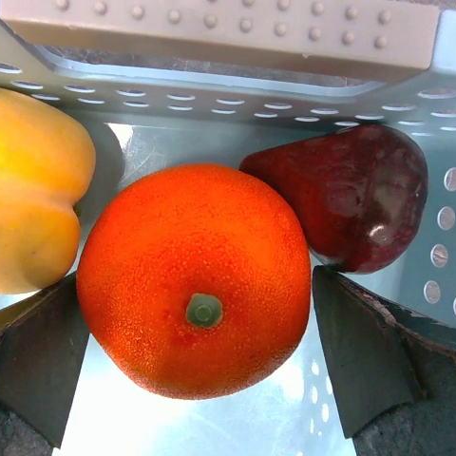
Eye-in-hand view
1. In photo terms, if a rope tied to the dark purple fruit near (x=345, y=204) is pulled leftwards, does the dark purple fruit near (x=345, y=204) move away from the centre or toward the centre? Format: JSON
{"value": "toward the centre"}
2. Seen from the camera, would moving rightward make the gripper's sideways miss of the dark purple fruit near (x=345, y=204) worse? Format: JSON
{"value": "no"}
